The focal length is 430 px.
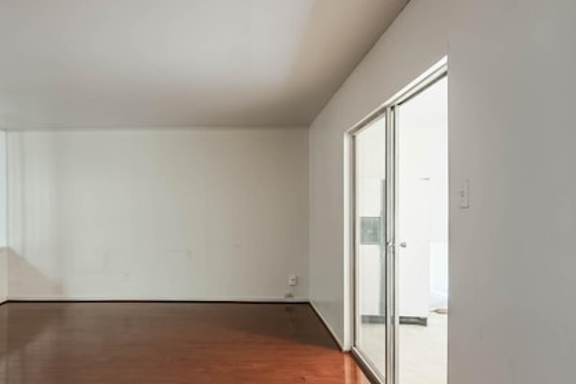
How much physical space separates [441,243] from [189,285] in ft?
12.4

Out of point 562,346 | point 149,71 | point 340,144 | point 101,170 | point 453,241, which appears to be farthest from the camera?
point 101,170

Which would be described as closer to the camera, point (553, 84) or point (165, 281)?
point (553, 84)

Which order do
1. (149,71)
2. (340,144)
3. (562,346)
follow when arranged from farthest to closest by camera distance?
(340,144) > (149,71) > (562,346)

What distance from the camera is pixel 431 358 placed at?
413 centimetres

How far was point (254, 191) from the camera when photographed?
651 centimetres

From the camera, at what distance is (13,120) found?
18.1ft

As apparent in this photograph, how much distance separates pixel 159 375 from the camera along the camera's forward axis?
338 centimetres

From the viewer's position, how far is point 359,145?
13.9ft

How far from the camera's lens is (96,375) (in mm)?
3322

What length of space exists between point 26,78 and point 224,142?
3141mm

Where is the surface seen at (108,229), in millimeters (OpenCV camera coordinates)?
(-2749, 580, 6283)

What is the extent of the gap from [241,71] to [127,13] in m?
1.33

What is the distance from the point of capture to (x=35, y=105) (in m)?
4.73

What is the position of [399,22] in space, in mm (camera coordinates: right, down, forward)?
(642, -997, 2745)

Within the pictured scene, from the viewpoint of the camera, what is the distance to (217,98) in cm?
473

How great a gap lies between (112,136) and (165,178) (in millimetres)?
1036

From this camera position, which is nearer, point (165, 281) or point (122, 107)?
point (122, 107)

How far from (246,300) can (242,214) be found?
129 cm

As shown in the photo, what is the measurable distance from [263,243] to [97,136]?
3.01 meters

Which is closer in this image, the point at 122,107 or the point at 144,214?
the point at 122,107

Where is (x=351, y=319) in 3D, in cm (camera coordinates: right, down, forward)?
(59, 124, 424)

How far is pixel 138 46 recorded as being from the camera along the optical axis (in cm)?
309
